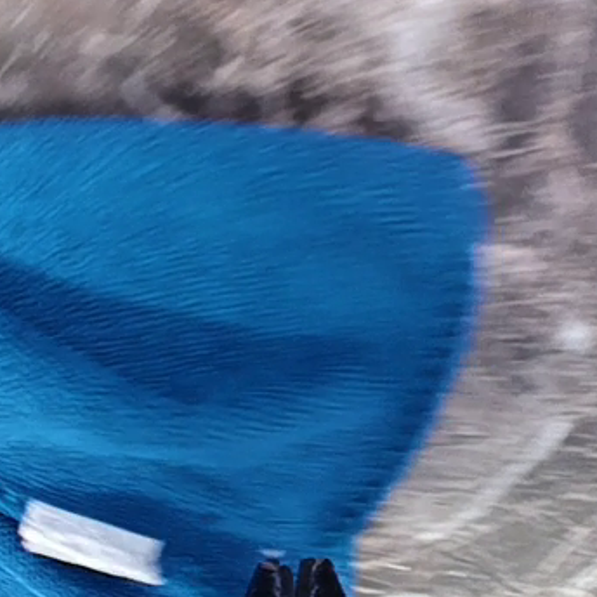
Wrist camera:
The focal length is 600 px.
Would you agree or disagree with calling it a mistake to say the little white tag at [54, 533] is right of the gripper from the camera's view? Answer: agree
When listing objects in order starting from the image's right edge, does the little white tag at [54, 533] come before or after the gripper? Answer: after
